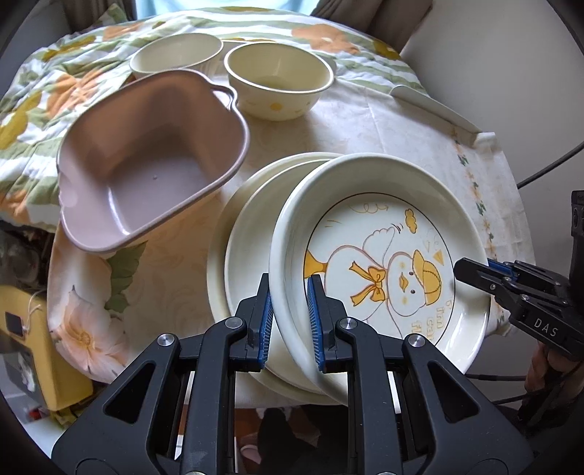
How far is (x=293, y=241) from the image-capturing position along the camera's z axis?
5.12 inches

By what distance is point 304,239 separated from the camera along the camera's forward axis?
139mm

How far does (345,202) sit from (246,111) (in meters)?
0.141

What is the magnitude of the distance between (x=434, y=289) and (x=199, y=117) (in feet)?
0.782

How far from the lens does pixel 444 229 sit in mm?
157

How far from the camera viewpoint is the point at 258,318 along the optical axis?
0.280ft

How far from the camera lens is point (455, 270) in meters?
0.148

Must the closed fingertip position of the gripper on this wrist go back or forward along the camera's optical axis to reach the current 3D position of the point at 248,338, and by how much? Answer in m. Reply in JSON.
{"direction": "back", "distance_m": 0.056}

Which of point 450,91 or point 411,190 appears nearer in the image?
point 411,190

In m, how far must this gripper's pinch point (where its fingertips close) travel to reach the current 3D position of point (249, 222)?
0.050

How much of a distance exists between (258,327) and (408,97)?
0.382 m

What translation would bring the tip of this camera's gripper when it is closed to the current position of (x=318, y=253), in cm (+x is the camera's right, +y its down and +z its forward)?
(1.7, -2.0, 0.8)

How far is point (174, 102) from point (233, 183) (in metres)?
0.098

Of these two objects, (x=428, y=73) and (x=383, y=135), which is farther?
(x=428, y=73)

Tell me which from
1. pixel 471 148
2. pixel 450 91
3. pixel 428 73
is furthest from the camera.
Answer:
pixel 428 73

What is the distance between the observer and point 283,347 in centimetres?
11.4

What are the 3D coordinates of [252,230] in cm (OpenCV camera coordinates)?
(-2.6, 0.1, 14.7)

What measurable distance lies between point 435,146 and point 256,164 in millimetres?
294

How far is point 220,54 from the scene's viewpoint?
0.224 meters

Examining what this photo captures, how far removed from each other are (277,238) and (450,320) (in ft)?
0.502

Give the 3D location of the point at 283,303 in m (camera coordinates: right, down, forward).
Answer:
(-0.004, 0.035, 0.102)

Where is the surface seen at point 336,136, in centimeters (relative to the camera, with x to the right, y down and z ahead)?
(5.2, -10.5, 23.8)

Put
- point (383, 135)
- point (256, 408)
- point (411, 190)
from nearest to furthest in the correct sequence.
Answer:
point (256, 408), point (411, 190), point (383, 135)

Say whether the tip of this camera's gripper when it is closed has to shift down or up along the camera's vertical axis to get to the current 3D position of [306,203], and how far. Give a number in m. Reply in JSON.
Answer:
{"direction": "up", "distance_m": 0.051}

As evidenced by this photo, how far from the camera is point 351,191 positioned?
0.514 ft

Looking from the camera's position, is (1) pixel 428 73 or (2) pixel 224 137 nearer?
(2) pixel 224 137

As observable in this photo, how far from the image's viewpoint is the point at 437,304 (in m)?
0.140
